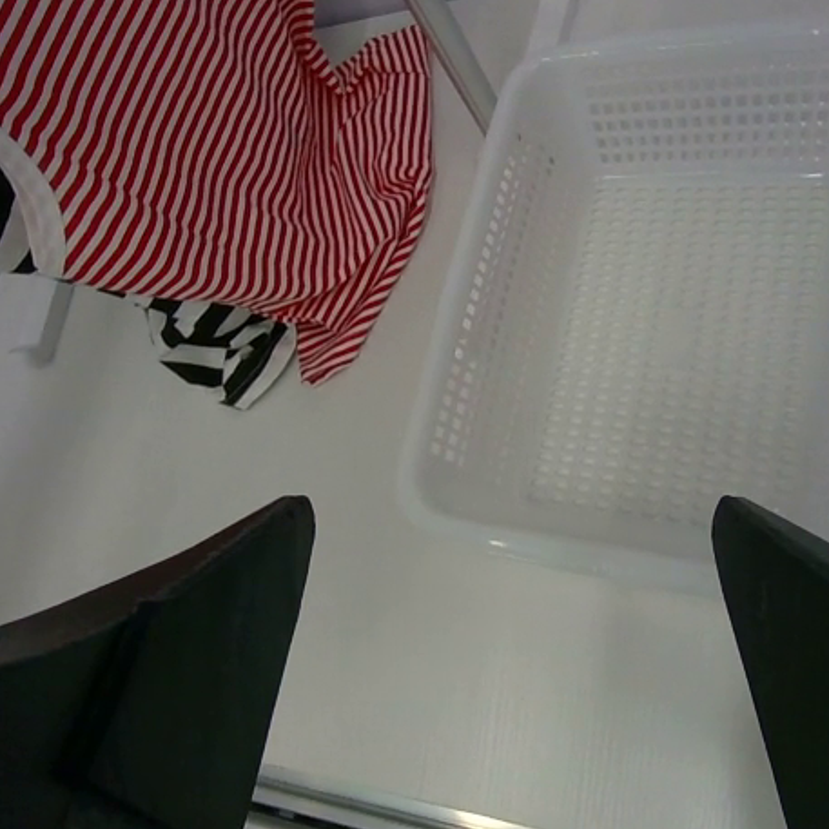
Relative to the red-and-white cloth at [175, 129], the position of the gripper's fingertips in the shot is lower.
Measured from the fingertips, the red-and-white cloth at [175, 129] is 45 cm away.
